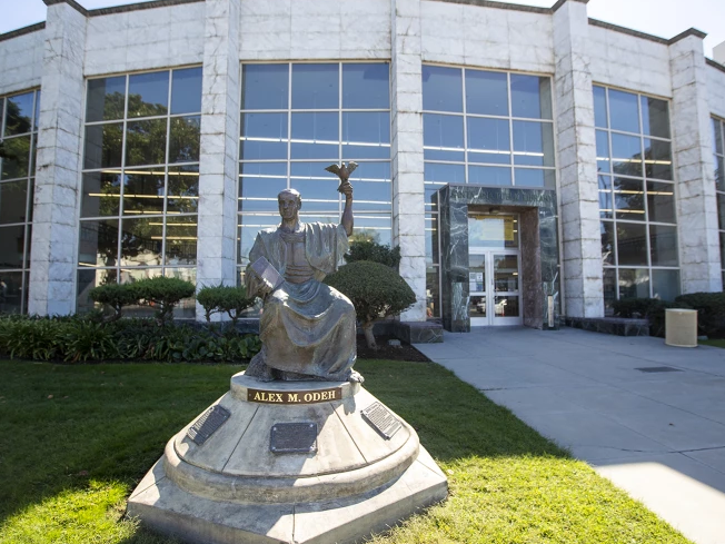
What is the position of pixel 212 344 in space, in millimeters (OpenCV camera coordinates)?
(-3444, 1662, 9681)

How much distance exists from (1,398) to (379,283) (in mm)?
7324

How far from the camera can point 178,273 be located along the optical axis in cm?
1481

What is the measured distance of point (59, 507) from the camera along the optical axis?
12.5 ft

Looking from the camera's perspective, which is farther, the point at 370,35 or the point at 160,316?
the point at 370,35

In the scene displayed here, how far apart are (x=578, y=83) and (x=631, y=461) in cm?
1489

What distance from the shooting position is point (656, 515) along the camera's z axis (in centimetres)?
334

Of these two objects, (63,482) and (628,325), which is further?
(628,325)

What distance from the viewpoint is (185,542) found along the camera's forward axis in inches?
128

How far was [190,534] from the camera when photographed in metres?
3.22

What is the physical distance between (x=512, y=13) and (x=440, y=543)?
60.0ft

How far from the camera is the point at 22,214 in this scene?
16.7m

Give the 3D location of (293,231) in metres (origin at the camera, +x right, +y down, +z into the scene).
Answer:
(-0.79, -0.46, 4.76)

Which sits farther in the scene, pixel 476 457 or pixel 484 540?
pixel 476 457

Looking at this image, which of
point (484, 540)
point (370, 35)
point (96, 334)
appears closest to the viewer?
point (484, 540)

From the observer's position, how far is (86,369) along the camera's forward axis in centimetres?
863

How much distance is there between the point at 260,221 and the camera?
50.5 ft

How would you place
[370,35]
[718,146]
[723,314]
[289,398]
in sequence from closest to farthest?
[289,398]
[723,314]
[370,35]
[718,146]

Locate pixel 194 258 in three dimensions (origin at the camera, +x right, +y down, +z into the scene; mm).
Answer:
(-5931, -480, 14786)

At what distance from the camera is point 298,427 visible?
3.66 m

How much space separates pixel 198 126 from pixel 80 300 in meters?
7.71

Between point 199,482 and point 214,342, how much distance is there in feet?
22.3

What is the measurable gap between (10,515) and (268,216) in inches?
492
